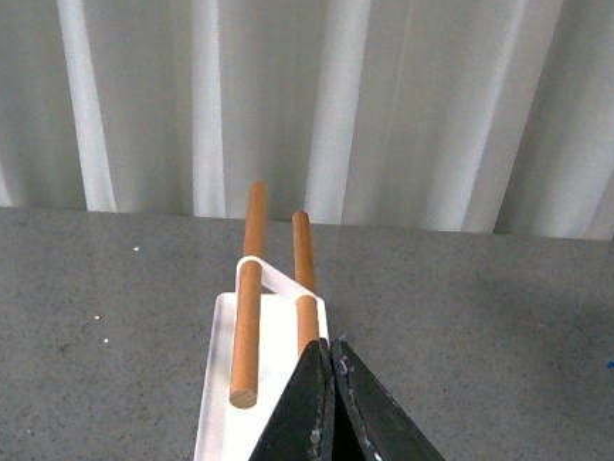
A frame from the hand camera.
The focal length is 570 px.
[request] Which is the far one, the spot at pixel column 525, row 138 or the spot at pixel column 386, row 305?
[reply] the spot at pixel column 525, row 138
[request] Do you think the spot at pixel column 367, row 16 or the spot at pixel column 314, row 236 is closer to the camera?
[reply] the spot at pixel column 367, row 16
[request] distance camera the spot at pixel column 92, row 9
[reply] 0.568 m
[request] Estimate depth: the spot at pixel column 203, row 92.
[reply] 0.639 m
[request] Report the depth value at the spot at pixel column 58, row 263.
[reply] 0.605 m
